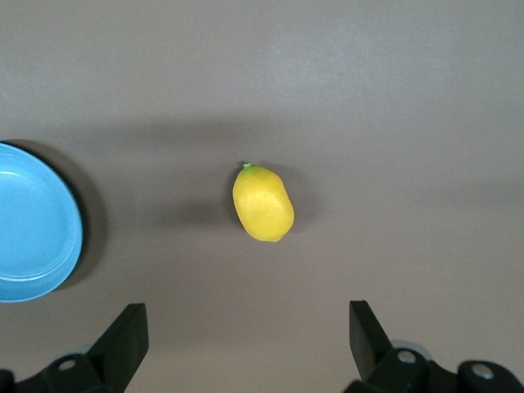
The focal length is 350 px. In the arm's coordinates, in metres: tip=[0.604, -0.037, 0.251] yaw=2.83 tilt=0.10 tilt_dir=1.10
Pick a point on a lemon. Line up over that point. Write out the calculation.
Lemon: pixel (264, 208)
Where the gripper would land: (262, 196)
Offset right in the image ≈ 0.003 m
Offset up in the image ≈ -0.012 m
Image right, in the arm's axes = (cos(yaw), sin(yaw)) = (cos(2.83), sin(2.83)) = (-0.952, 0.307)
Image up, in the arm's axes = (-sin(yaw), cos(yaw)) = (-0.307, -0.952)
Move = offset right × image right + offset up × image up = 0.003 × (-0.952, 0.307) + (-0.012) × (-0.307, -0.952) = (0.001, 0.012) m
New position = tip + move = (0.604, -0.037) + (0.001, 0.012) = (0.605, -0.025) m
Distance to move = √(0.001² + 0.012²) = 0.012 m
Lined up already (within 0.02 m)? 0.012 < 0.02, so yes
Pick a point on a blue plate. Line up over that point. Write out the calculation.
Blue plate: pixel (33, 220)
Where the gripper would land: (262, 196)
Offset right in the image ≈ -0.280 m
Offset up in the image ≈ -0.040 m
Image right, in the arm's axes = (cos(yaw), sin(yaw)) = (cos(2.83), sin(2.83)) = (-0.952, 0.307)
Image up, in the arm's axes = (-sin(yaw), cos(yaw)) = (-0.307, -0.952)
Move = offset right × image right + offset up × image up = -0.280 × (-0.952, 0.307) + (-0.040) × (-0.307, -0.952) = (0.279, -0.048) m
New position = tip + move = (0.604, -0.037) + (0.279, -0.048) = (0.883, -0.085) m
Distance to move = √(0.279² + (-0.048)²) = 0.283 m
Lined up already (within 0.02 m)? 0.283 ≥ 0.02, so no
